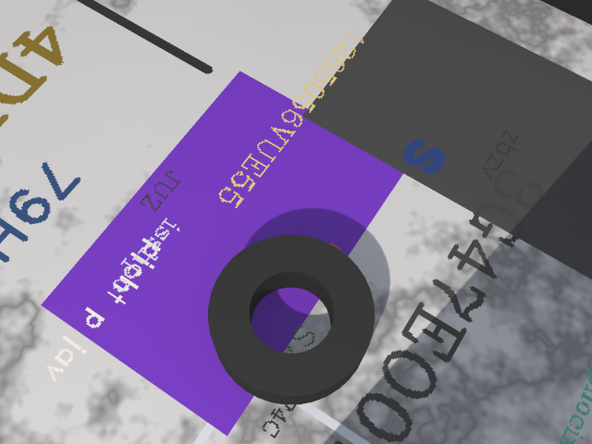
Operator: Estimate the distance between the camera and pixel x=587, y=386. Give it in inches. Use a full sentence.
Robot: The image puts pixel x=587, y=386 at a depth of 10.5 inches.
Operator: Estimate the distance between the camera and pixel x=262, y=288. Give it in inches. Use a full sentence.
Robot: The image puts pixel x=262, y=288 at a depth of 10.5 inches.
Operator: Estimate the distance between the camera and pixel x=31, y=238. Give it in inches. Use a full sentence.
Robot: The image puts pixel x=31, y=238 at a depth of 11.3 inches.
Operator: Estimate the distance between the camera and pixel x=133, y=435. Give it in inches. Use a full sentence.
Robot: The image puts pixel x=133, y=435 at a depth of 10.1 inches.
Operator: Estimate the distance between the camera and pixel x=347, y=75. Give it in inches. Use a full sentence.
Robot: The image puts pixel x=347, y=75 at a depth of 12.8 inches.
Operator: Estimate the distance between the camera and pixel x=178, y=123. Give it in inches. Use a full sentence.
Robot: The image puts pixel x=178, y=123 at a depth of 12.3 inches.
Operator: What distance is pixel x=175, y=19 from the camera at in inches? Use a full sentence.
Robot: From the lens, pixel x=175, y=19 is about 13.3 inches away.
